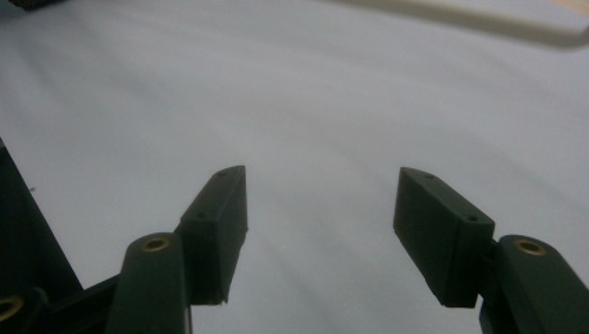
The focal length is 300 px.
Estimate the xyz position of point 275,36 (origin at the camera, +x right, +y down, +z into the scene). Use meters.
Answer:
(-0.017, -0.123, 0.286)

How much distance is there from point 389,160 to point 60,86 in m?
0.266

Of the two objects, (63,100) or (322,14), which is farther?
(322,14)

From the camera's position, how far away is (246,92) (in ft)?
0.809

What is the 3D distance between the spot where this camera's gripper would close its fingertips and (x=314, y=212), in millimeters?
84

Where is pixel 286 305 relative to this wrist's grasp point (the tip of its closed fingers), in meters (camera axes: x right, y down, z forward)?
(-0.013, 0.068, 0.050)

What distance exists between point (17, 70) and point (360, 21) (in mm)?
309

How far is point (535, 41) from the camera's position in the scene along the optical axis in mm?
296

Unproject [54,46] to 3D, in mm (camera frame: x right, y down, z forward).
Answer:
(-214, -107, 268)

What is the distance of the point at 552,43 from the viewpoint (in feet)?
0.964

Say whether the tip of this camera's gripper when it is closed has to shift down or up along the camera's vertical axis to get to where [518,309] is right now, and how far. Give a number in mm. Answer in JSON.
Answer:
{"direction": "down", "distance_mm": 19}

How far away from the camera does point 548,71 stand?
27.3 centimetres

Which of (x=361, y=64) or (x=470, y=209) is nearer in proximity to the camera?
(x=470, y=209)

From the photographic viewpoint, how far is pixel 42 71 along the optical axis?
25.1cm

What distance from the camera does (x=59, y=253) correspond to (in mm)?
173

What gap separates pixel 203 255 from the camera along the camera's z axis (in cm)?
7.0

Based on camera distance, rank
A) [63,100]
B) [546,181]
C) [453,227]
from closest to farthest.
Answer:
[453,227], [546,181], [63,100]

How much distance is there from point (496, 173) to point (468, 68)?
0.363 feet

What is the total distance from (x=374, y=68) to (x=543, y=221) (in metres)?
0.168

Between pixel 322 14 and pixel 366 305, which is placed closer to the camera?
pixel 366 305

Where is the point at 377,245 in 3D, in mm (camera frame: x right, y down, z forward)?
(50, 48, 183)

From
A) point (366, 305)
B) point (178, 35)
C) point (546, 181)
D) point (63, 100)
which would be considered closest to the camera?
point (366, 305)

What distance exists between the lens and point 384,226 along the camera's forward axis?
0.621ft

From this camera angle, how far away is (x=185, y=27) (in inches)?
11.38

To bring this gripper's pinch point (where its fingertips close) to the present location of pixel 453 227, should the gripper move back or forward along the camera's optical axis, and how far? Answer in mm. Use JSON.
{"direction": "back", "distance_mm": 41}

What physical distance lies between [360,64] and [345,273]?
18.1cm

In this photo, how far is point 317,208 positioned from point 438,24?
9.54 inches
